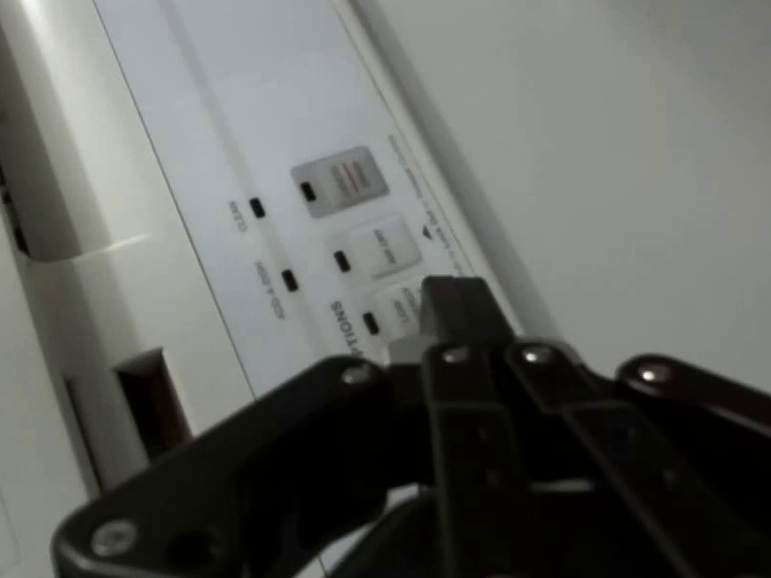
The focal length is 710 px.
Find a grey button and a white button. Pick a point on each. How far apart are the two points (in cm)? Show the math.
Grey button: at (339, 181), depth ≈ 19.9 cm
White button: at (385, 246), depth ≈ 19.4 cm
Difference across the image ≈ 2.2 cm
Depth difference = 19.9 - 19.4 = 0.5 cm
Total distance = sqrt(difference across the image^2 + depth difference^2) = sqrt(2.2^2 + 0.5^2) = 2.3 cm
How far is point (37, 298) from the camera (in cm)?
16.0
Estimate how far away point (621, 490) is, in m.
0.087
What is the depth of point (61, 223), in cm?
18.4
